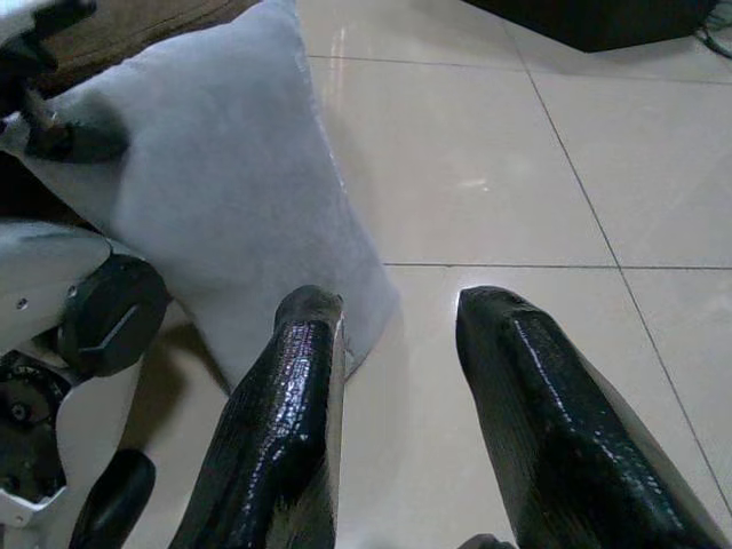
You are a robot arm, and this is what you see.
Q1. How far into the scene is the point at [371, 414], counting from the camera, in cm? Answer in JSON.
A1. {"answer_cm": 53.8}

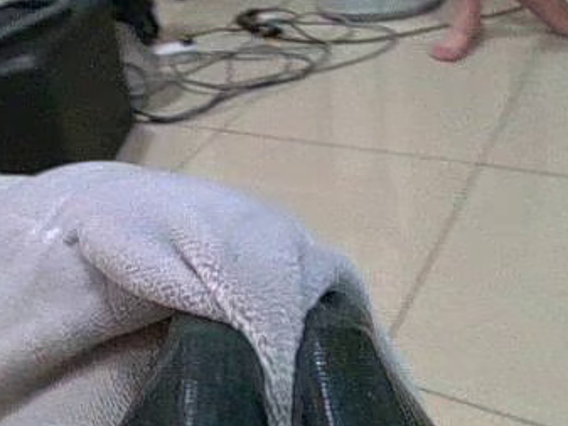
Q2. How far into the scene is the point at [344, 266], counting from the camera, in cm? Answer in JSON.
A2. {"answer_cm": 9.5}

